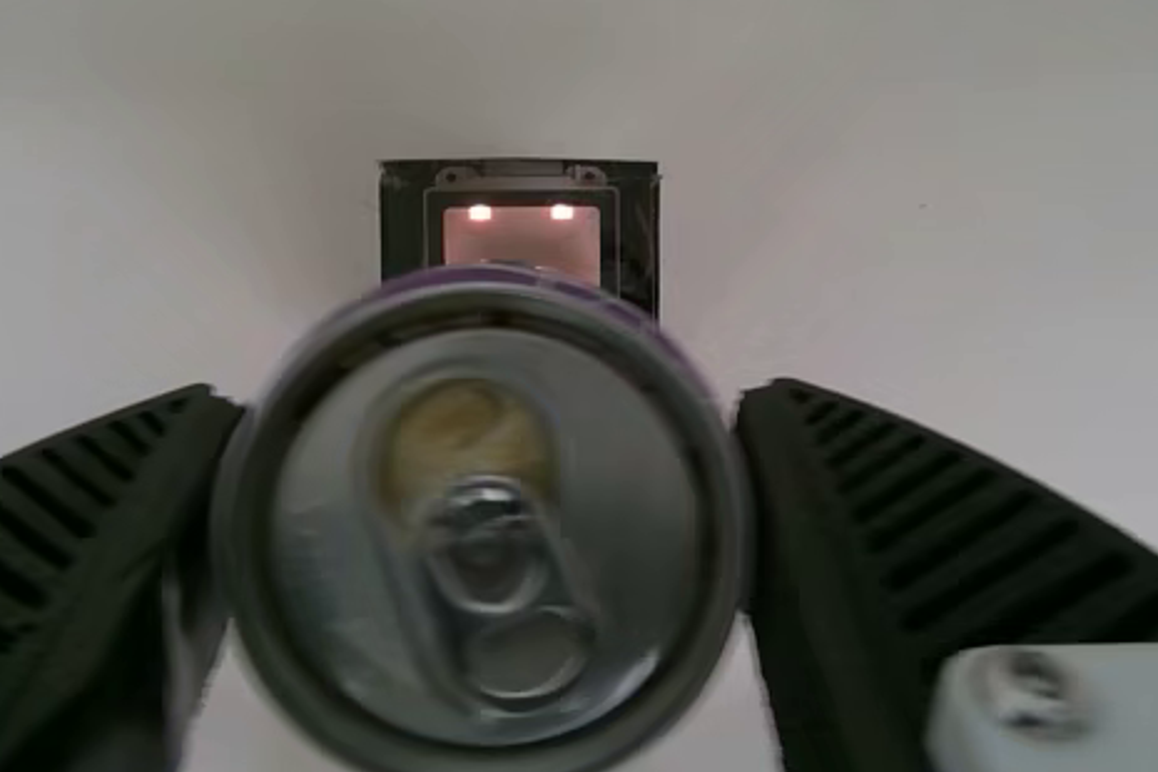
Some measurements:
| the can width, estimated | 5.6 cm |
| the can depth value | 10.4 cm |
